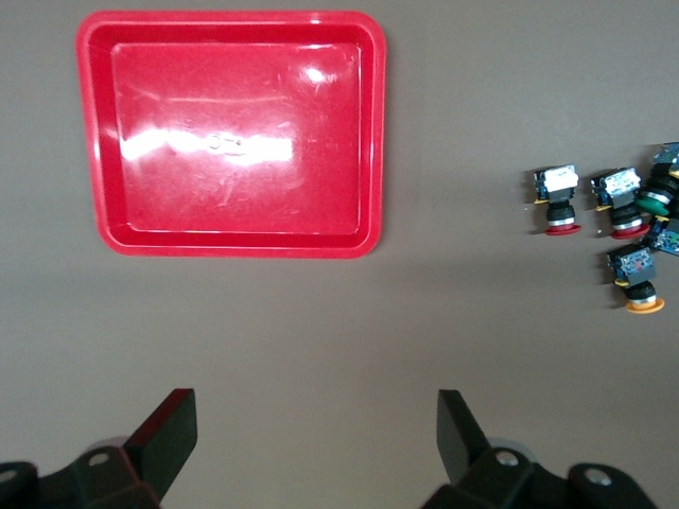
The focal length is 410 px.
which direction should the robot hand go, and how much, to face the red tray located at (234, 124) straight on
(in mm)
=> left by 116; up by 191
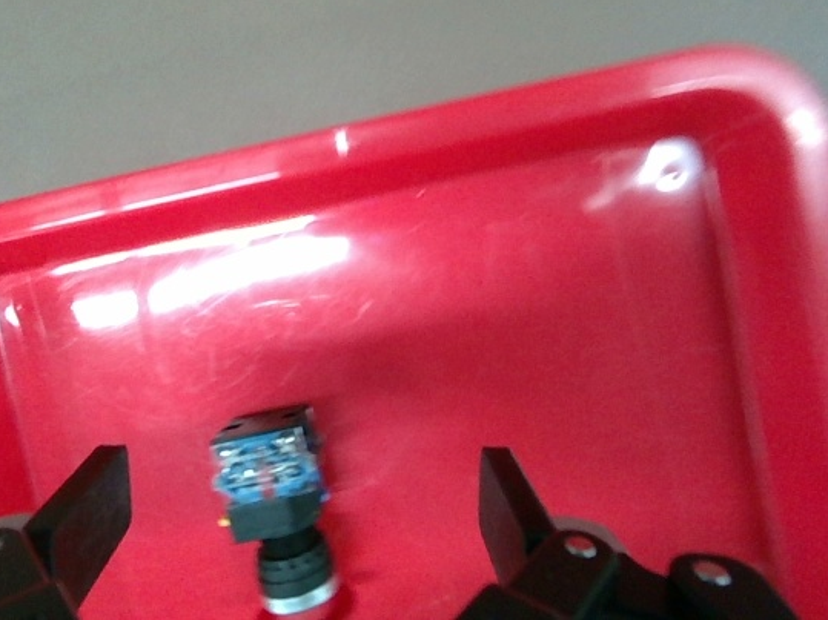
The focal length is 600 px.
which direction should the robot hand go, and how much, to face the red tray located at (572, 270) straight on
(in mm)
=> right by 96; up by 52
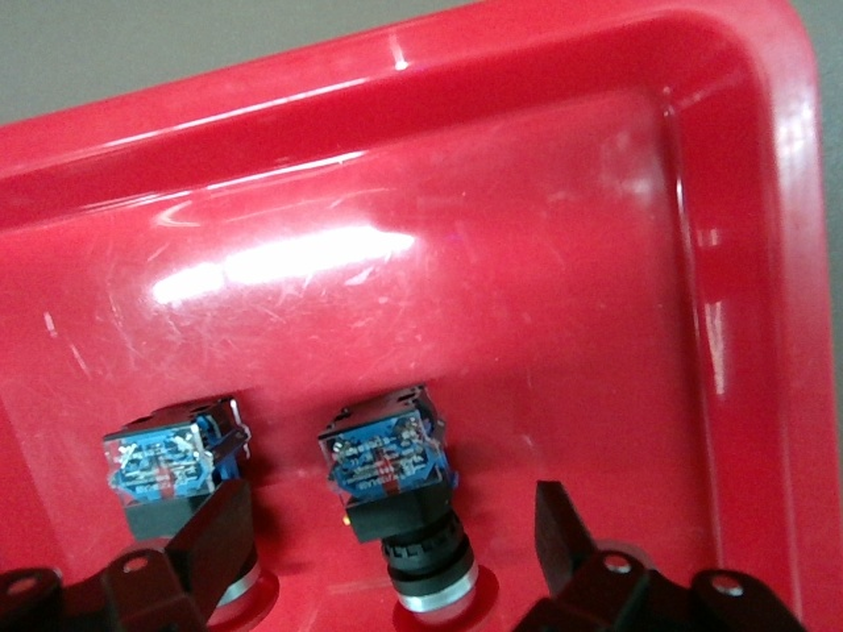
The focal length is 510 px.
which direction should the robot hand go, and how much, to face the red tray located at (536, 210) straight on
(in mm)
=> right by 46; up by 98
